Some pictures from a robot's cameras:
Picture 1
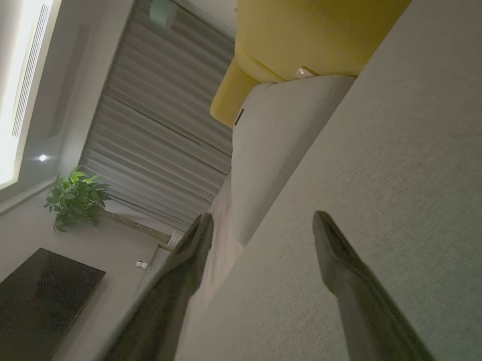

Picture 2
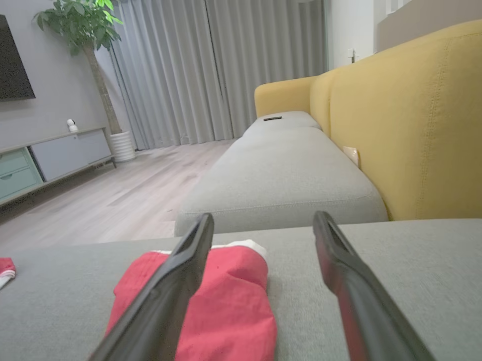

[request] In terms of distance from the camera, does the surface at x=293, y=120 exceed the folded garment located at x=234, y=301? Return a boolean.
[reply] true
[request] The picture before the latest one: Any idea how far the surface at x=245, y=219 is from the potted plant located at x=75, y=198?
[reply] around 322.4 centimetres
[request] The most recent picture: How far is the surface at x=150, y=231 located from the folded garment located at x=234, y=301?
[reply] around 120.1 centimetres
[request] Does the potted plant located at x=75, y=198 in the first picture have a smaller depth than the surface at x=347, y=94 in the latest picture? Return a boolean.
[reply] false
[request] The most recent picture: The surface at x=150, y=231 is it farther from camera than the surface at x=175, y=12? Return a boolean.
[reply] false
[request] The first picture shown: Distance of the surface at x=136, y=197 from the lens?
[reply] around 411.7 centimetres
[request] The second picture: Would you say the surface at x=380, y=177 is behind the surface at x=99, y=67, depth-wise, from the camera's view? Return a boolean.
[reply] false
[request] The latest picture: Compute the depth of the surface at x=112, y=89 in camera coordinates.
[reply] around 371.2 centimetres
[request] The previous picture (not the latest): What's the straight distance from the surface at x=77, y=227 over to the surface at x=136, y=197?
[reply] around 99.6 centimetres
